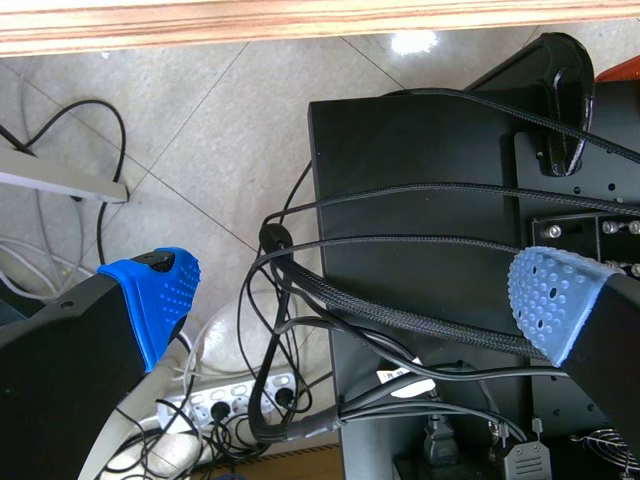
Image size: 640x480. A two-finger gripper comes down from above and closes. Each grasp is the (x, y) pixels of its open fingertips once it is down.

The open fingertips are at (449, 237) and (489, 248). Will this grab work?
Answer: No

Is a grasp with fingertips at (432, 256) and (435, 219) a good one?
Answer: Yes

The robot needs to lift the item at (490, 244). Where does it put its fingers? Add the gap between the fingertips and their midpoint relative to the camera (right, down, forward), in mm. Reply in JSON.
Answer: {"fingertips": [[430, 207], [443, 268]], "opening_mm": 41, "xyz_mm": [73, -6, 253]}

